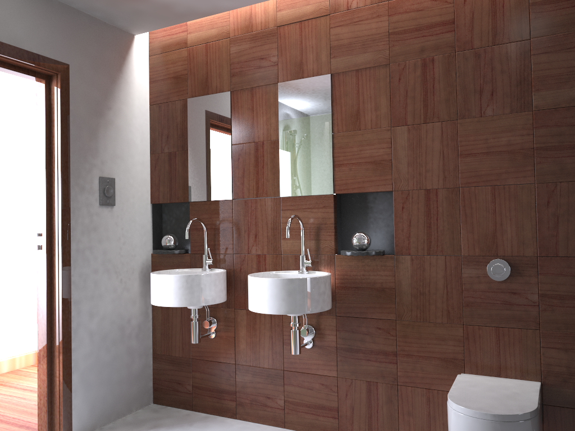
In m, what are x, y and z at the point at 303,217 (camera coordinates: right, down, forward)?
(0.09, 0.01, 2.69)

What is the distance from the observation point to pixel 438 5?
2376mm

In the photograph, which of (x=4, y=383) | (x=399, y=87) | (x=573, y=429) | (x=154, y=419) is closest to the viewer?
(x=573, y=429)

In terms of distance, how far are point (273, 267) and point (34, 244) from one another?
250 cm

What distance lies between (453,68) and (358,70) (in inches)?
18.6

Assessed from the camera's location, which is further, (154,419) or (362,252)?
(154,419)

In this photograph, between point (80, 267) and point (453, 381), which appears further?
point (80, 267)

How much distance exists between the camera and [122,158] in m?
2.99

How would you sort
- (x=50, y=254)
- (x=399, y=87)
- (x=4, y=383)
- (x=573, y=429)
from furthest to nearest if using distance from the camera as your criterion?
(x=4, y=383)
(x=50, y=254)
(x=399, y=87)
(x=573, y=429)

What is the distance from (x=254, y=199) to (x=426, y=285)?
1056 mm

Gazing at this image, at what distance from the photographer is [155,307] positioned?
3158 millimetres

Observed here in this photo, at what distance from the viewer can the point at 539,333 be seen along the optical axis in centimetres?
215

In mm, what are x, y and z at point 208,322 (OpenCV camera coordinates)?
(-462, 623, 2898)

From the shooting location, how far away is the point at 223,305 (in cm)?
292

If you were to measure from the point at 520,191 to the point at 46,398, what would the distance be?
99.9 inches

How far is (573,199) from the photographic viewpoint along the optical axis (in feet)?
6.88

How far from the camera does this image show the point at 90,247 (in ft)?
9.07

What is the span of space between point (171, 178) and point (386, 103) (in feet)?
4.63

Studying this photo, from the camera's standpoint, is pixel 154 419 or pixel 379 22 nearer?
pixel 379 22

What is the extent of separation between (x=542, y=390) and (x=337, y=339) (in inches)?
37.7

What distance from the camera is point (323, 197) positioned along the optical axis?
8.65ft

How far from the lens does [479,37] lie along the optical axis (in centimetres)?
229

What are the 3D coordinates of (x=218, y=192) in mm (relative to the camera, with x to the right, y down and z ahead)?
(-407, -138, 2944)
